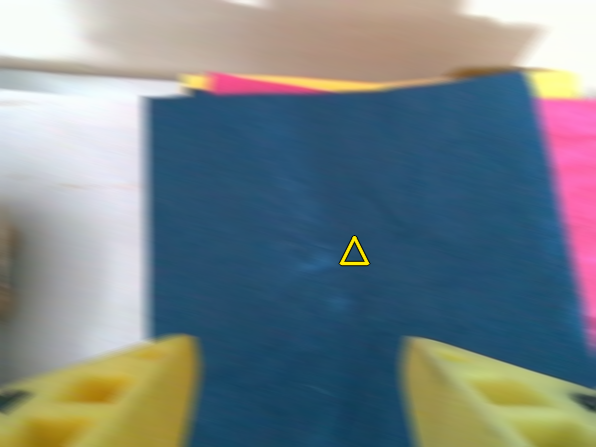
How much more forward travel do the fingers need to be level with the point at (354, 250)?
73 mm
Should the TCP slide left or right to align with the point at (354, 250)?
right
